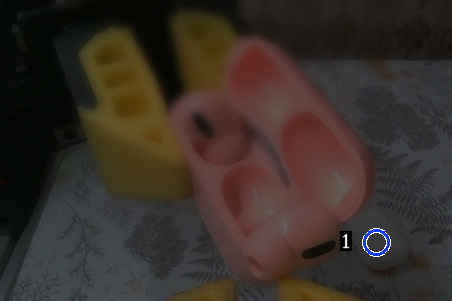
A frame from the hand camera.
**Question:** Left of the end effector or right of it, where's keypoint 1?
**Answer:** right

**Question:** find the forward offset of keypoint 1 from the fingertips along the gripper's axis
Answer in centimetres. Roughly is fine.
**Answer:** 23

